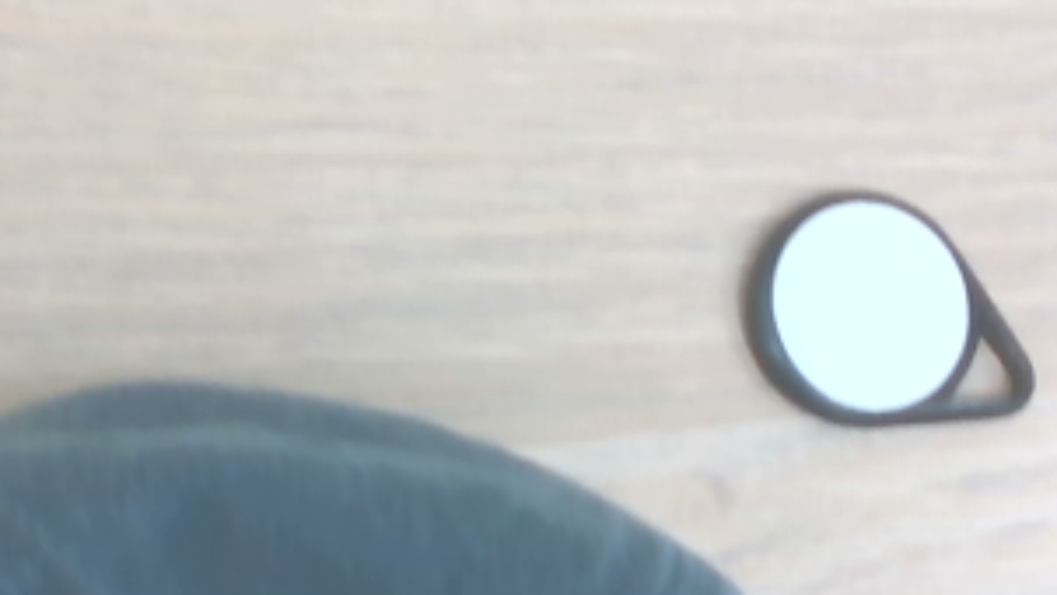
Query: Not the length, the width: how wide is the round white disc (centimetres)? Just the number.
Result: 2.9
